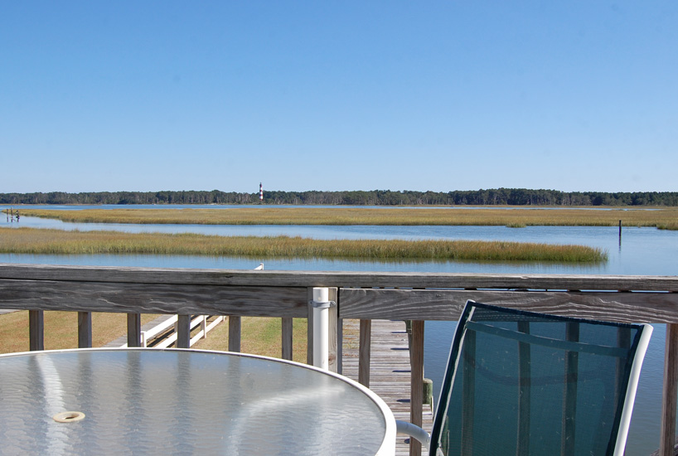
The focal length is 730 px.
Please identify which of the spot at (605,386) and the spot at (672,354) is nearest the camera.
The spot at (605,386)
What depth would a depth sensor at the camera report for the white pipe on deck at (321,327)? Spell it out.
Two hundred five centimetres
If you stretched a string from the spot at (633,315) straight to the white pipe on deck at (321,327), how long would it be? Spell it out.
Eighty-six centimetres
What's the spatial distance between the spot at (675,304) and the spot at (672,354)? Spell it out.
Fourteen centimetres
